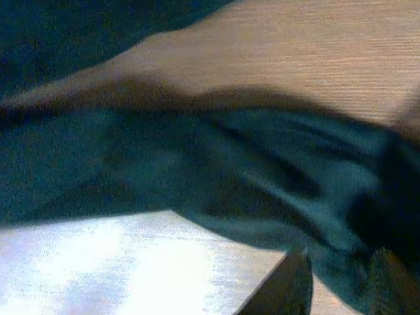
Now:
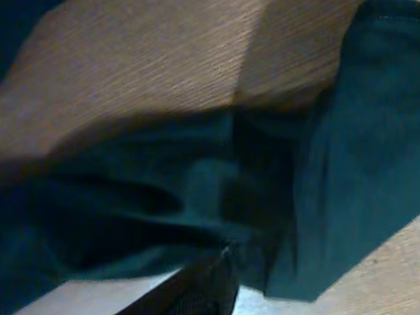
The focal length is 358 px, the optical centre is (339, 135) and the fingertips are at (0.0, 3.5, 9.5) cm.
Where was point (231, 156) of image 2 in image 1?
[373, 171]
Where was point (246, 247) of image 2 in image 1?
[349, 256]
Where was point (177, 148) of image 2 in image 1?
[327, 142]
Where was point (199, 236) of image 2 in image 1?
[314, 228]
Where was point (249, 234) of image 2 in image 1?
[354, 244]
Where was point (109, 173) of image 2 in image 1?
[255, 137]
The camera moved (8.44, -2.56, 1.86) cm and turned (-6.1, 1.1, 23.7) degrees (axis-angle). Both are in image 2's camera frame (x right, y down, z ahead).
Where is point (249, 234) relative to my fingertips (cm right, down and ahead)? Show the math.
In image 1: (354, 244)
Lens distortion: small
Corrected for the turn = (354, 244) rotated by (6.1, -1.1, -23.7) degrees = (381, 191)
Parallax in x = 381 - 249 = 132 px
Pixels from centre = 381 - 339 = 42 px
Depth = (focal length * move right - pixels from centre * move ahead) / parallax = (358 * 8.44 - 42 * 1.86) / 132 = (3021.52 - 78.12) / 132 = 2943.4 / 132 = 22.3 cm
Right of the camera = (x - centre x) * depth / focal length = (249 - 339) * 22.3 / 358 = -5.6 cm
Down from the camera = (y - centre y) * depth / focal length = (234 - 135) * 22.3 / 358 = 6.2 cm
Offset = (right, down, depth) - fingertips = (-5.6, 6.2, 22.3) - (0.0, 3.5, 9.5) = (-5.6, 2.7, 12.8) cm
Between the fingers? no
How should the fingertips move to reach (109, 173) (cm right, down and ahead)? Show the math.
In image 1: (255, 137)
Lens distortion: small
Corrected for the turn = (255, 137) rotated by (6.1, -1.1, -23.7) degrees = (248, 135)
Parallax in x = 248 - 109 = 139 px
Pixels from centre = 248 - 339 = -91 px
Depth = (focal length * move right - pixels from centre * move ahead) / parallax = (358 * 8.44 - (-91) * 1.86) / 139 = (3021.52 - (-169.26)) / 139 = 3190.78 / 139 = 23.0 cm
Right of the camera ≈ -15.0 cm
Down from the camera ≈ 2.5 cm
Offset = (right, down, depth) - fingertips = (-15.0, 2.5, 23.0) - (0.0, 3.5, 9.5) = (-15.0, -1.0, 13.5) cm
Between the fingers? no
